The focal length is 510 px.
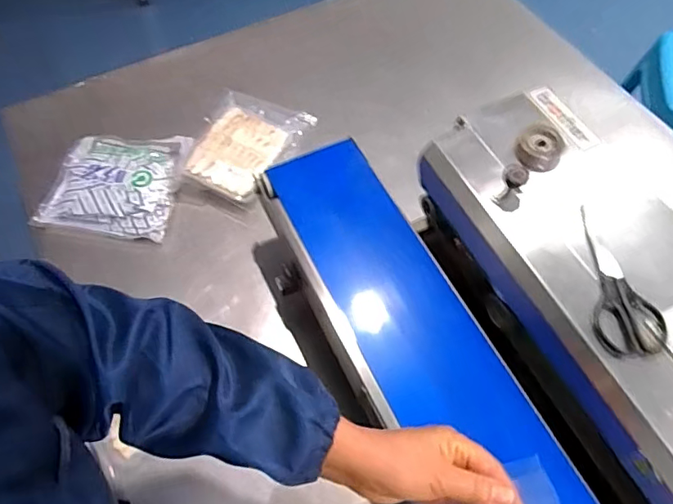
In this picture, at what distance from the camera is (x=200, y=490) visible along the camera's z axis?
0.625 meters

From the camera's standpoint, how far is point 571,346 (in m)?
0.495

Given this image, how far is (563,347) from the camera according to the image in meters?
0.507

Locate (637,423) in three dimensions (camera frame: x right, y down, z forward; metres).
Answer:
(0.260, 0.149, 0.456)

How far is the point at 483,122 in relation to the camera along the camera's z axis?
603 mm

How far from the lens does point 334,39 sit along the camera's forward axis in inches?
37.75

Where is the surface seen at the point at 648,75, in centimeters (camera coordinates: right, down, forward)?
(83.8, -47.6, 139.6)

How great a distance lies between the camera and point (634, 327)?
0.468 metres

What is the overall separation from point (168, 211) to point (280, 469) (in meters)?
0.527

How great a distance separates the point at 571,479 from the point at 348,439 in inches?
12.93

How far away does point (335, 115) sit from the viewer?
919 millimetres

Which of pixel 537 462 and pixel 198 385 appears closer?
pixel 198 385

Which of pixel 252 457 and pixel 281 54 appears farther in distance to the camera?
pixel 281 54

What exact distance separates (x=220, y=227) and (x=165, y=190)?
109 millimetres

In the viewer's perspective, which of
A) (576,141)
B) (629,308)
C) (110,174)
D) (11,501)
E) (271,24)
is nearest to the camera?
(11,501)

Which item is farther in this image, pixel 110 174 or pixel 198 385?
pixel 110 174

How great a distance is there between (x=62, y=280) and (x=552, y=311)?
0.439m

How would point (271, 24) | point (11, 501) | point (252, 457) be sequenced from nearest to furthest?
1. point (11, 501)
2. point (252, 457)
3. point (271, 24)

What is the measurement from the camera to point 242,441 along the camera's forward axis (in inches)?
14.43

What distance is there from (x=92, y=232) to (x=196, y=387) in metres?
0.490

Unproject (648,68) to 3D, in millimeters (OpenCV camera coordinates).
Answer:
(846, -502, 1412)

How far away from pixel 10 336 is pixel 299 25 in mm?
893

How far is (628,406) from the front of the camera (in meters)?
0.462
